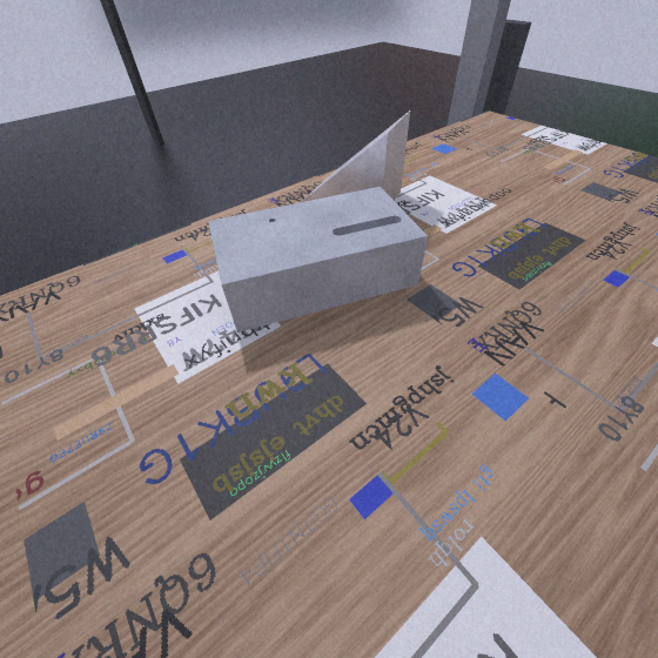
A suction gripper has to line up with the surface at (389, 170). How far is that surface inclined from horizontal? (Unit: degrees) 90
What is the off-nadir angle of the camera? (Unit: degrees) 42
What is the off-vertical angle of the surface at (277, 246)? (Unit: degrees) 90
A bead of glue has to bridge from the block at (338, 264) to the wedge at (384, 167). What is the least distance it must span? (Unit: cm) 3.5
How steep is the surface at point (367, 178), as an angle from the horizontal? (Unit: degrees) 90
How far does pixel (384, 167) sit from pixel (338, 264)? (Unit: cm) 18.4
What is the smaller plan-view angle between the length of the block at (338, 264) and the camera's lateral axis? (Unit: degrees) 19
